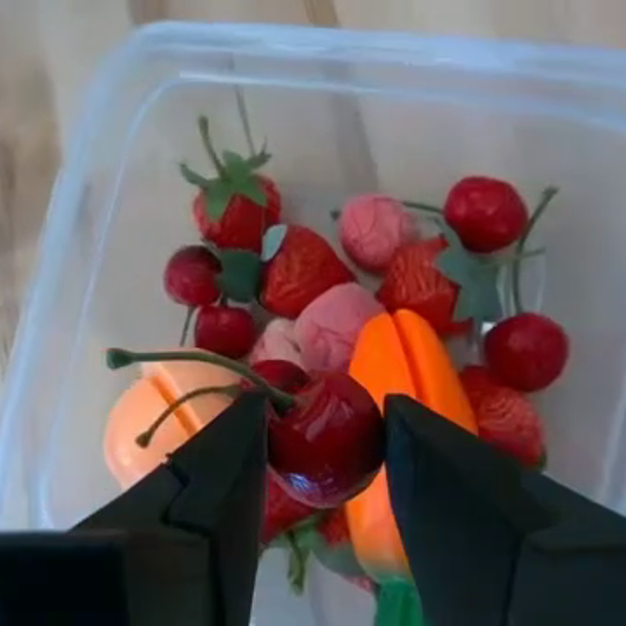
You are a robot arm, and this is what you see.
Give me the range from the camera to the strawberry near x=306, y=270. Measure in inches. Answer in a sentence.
The image puts the strawberry near x=306, y=270 at a depth of 6.7 inches.
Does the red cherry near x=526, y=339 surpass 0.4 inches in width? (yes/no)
Yes
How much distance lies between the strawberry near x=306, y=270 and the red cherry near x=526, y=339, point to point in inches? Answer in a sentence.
As the crow flies, the strawberry near x=306, y=270 to the red cherry near x=526, y=339 is 2.6 inches.
